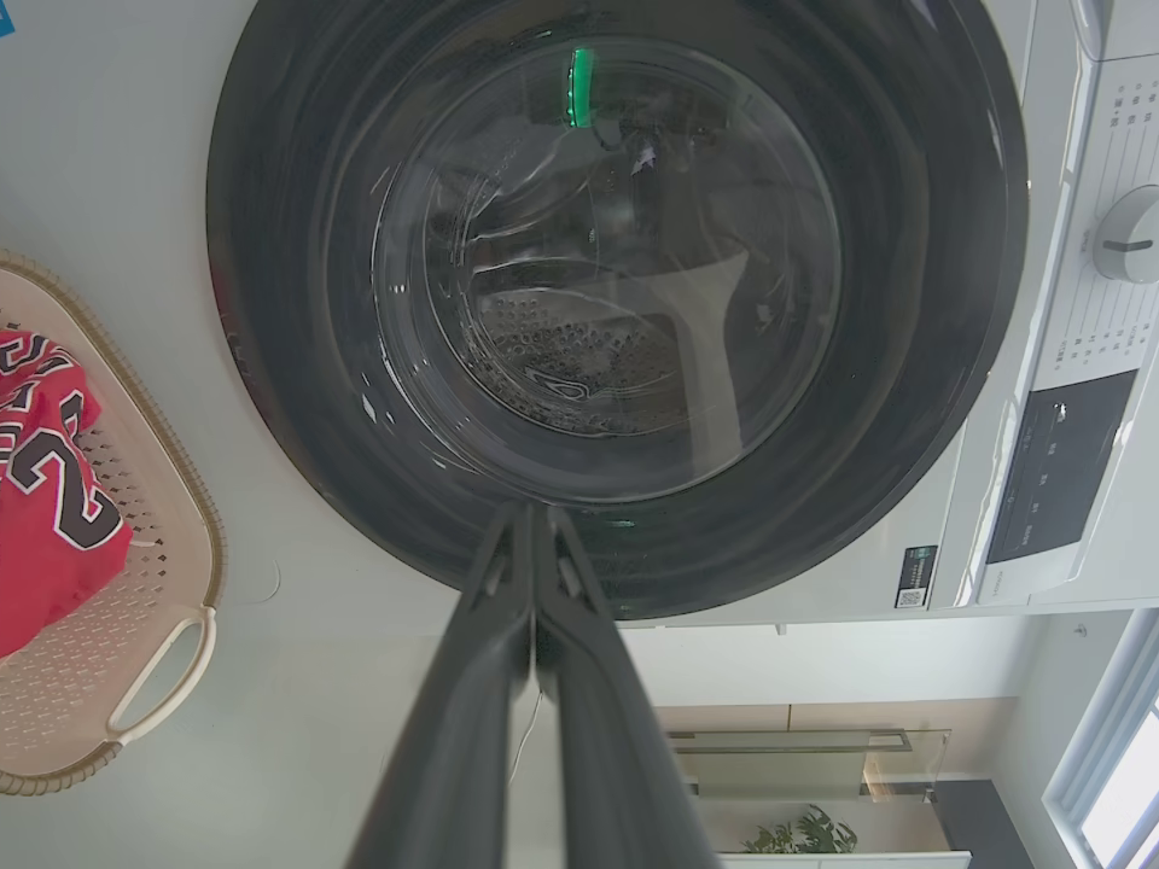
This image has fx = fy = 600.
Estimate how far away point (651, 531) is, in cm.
39.0
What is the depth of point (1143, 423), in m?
0.336
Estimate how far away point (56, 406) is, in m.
0.287
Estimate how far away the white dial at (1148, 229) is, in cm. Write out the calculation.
True size ≈ 4.6 cm
Opposite edges: (1137, 283), (1158, 185)
Apparent size = √((1158 - 1137)² + (283 - 185)²) = 100 px
Distance from the camera = focal length × true size / apparent size = 600 × 4.6 / 100 = 27.6 cm
